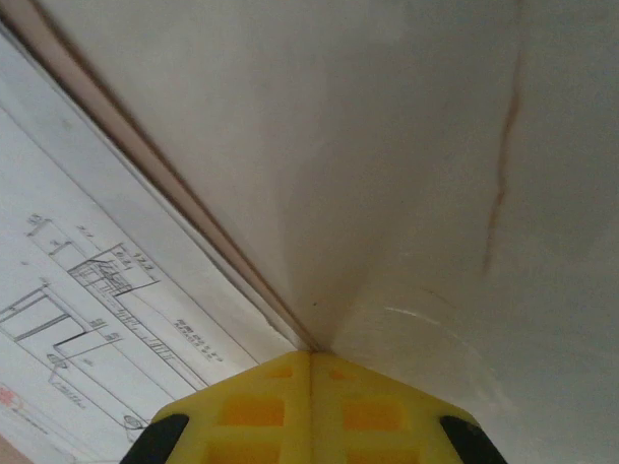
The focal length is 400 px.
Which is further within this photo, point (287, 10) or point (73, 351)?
point (73, 351)

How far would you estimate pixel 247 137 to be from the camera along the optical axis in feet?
0.208

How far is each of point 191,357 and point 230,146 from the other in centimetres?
6.4

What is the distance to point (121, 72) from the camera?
0.063 m

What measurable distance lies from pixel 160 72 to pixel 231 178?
2.0 centimetres

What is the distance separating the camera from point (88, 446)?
0.166 meters

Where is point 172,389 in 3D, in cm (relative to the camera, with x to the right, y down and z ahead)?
(-4.0, 4.6, 11.7)

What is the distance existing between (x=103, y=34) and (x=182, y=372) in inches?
3.37

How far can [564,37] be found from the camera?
0.142 feet

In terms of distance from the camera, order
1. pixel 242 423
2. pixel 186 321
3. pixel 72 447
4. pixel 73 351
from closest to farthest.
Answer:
pixel 242 423
pixel 186 321
pixel 73 351
pixel 72 447

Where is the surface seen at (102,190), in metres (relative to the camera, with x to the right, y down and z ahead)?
(-0.041, -0.008, 0.078)

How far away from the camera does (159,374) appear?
4.50 inches

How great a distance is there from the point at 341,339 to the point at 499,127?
53 mm

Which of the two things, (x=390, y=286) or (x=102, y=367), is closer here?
(x=390, y=286)

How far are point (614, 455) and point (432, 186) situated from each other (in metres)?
0.071

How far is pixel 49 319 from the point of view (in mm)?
112

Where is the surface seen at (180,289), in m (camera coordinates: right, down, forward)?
(-0.029, 0.013, 0.090)

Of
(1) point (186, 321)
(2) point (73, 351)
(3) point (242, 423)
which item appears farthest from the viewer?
(2) point (73, 351)

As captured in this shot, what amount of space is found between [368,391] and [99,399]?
0.109 metres

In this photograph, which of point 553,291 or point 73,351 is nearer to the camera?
point 553,291

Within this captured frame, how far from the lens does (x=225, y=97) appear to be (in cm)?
6.0

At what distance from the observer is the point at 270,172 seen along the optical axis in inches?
2.59

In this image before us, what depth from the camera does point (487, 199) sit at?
0.057 m
